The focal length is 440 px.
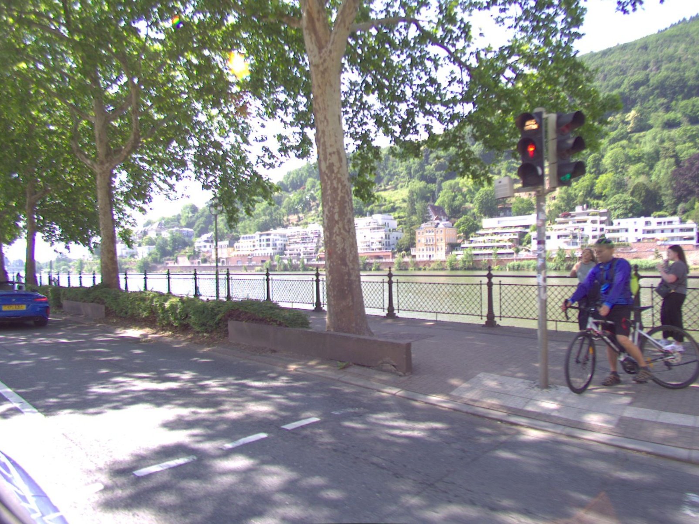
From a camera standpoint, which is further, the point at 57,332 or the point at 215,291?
the point at 215,291

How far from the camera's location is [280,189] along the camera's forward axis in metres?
20.4

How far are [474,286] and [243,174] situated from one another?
14.1 metres

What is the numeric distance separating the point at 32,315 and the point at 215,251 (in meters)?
6.01

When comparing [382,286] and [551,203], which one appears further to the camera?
[382,286]

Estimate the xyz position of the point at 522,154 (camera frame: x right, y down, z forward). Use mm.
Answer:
(1975, -1191, 4905)

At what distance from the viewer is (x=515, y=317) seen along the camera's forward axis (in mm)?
9016

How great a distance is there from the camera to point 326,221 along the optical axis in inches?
325

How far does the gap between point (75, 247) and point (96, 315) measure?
81.8 ft

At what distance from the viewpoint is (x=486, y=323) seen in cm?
931

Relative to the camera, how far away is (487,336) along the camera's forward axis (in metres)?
8.57

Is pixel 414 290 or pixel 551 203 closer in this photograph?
pixel 551 203

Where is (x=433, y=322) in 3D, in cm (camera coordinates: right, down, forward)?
(207, 145, 1067)

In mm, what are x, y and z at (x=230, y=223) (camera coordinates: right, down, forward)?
(-5032, -1577, 18774)

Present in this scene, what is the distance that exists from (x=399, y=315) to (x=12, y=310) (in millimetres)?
9777

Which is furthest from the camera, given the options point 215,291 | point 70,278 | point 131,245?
point 131,245

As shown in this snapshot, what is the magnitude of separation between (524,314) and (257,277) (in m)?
9.44

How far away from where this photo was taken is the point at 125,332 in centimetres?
1177

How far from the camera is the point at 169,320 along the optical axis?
10.7 m

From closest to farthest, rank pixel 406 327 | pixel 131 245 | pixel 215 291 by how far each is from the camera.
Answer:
pixel 406 327 < pixel 215 291 < pixel 131 245

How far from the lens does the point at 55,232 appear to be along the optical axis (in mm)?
39126

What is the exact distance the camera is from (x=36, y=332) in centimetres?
1194

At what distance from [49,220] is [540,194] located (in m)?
40.2
